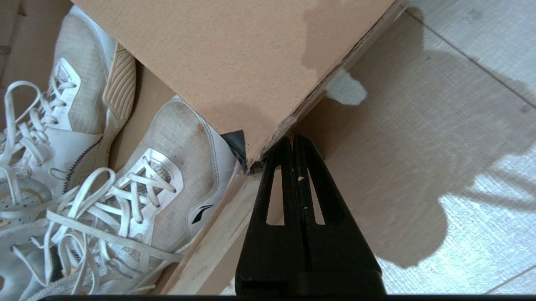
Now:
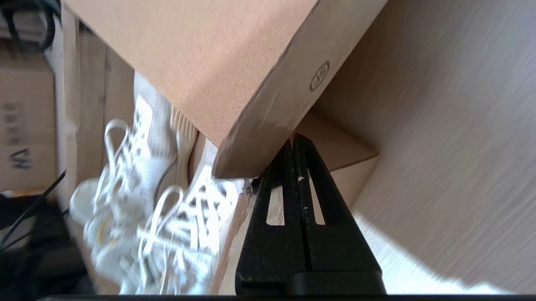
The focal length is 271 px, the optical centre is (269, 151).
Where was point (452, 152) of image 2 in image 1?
hidden
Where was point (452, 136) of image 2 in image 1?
hidden
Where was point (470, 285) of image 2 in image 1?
out of view
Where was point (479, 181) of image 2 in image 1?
hidden
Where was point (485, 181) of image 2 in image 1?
hidden
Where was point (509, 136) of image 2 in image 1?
hidden
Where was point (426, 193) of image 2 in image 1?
hidden
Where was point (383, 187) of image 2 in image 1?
hidden
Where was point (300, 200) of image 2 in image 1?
on the gripper
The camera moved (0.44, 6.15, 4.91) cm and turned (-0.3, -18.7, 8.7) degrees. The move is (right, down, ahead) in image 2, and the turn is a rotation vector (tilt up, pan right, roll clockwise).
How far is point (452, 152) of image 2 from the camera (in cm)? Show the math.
In image 1: hidden, so can't triangulate
Depth ≈ 15.5 cm
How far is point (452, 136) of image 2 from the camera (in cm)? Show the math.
In image 1: hidden, so can't triangulate
Depth ≈ 15.4 cm
